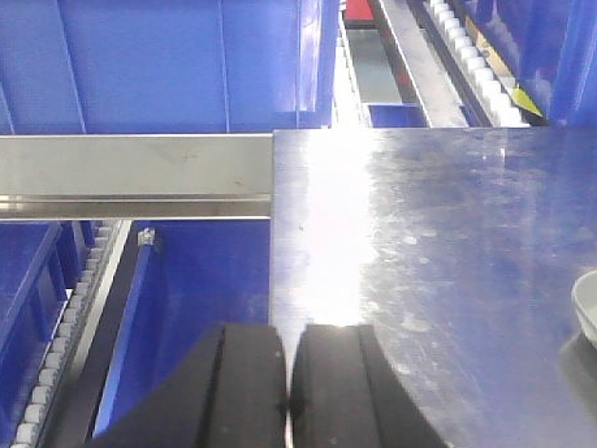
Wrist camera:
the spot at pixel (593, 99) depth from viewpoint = 59.9 centimetres.
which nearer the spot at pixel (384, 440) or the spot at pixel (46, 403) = The spot at pixel (384, 440).
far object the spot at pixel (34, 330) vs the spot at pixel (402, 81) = The spot at pixel (34, 330).
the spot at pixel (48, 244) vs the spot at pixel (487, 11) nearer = The spot at pixel (487, 11).
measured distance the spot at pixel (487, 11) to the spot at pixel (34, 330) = 80.8 centimetres.
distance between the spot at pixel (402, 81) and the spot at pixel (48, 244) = 64.3 centimetres.
